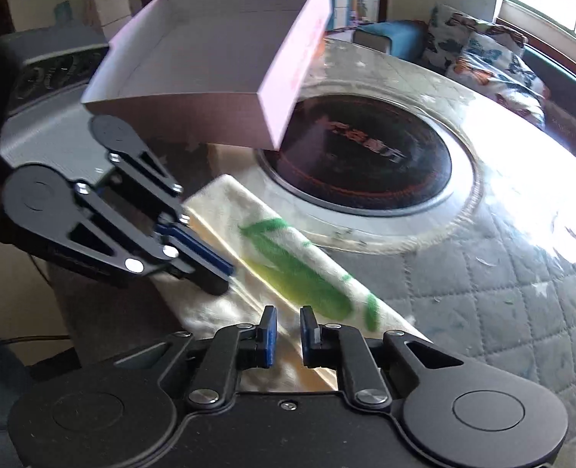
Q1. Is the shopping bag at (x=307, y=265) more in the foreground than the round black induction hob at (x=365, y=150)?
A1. yes

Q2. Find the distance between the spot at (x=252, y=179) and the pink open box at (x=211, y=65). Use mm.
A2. about 225 millimetres

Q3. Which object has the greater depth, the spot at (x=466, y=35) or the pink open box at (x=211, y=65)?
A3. the spot at (x=466, y=35)

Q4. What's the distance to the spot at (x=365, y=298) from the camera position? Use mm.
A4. about 172 millimetres

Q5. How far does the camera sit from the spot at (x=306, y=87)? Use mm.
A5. about 394 millimetres

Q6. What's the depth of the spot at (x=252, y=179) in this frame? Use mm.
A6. about 272 millimetres

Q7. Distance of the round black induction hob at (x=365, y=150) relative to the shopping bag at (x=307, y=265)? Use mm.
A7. about 170 millimetres

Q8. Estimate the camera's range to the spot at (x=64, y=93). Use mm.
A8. about 119 millimetres

